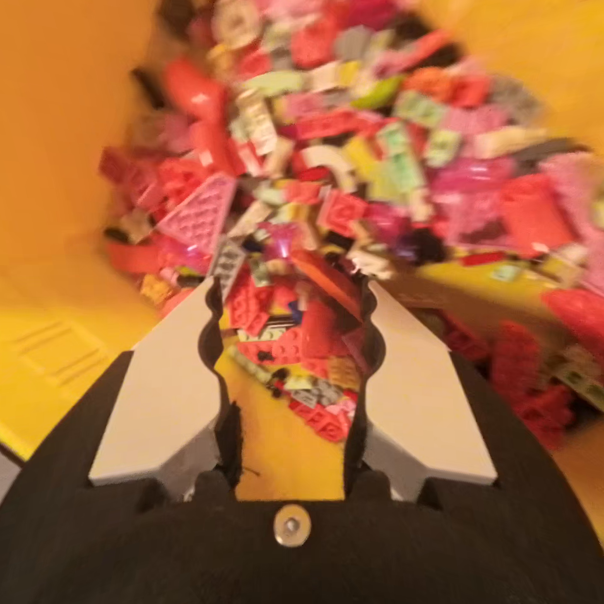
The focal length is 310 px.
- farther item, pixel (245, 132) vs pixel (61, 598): pixel (245, 132)
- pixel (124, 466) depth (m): 0.060
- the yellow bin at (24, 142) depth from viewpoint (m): 0.130
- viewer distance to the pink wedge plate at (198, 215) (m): 0.155
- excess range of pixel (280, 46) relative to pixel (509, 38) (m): 0.034
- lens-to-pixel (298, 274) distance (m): 0.154
